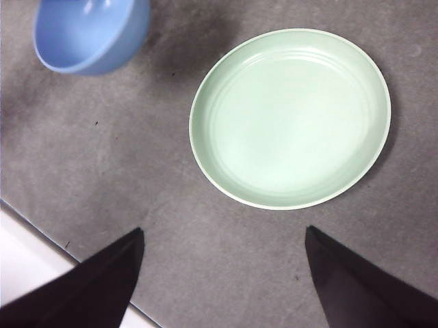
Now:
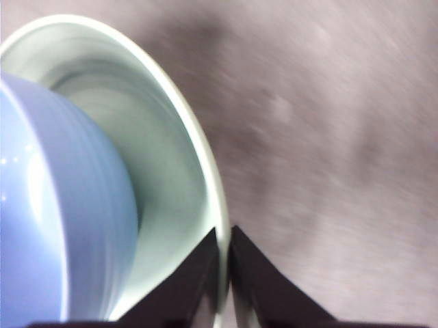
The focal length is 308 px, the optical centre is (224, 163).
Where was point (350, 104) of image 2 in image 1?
[427, 86]
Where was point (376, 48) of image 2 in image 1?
out of view
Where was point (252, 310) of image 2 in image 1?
on the gripper
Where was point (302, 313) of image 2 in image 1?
on the gripper
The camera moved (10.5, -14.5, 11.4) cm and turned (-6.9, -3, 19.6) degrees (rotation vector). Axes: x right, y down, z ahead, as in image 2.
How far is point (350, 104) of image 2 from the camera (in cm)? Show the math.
In image 1: (427, 86)
Lens distortion: small
With the camera's turn undone = (427, 86) rotated by (6.9, 3, -19.6) degrees = (414, -31)
Disparity in y = -31 − 104 = -135 px
Pixels from centre = -31 − 163 = -194 px
Depth = (focal length × move down − pixels from centre × move ahead) ÷ disparity = (308 × (-14.5) − (-194) × 11.4) ÷ (-135) = (-4466 − (-2211.6)) ÷ (-135) = -2254.4 ÷ (-135) = 16.7 cm
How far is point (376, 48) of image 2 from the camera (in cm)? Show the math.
In image 1: out of view, so can't triangulate
Depth by eye ≈ 16.5 cm
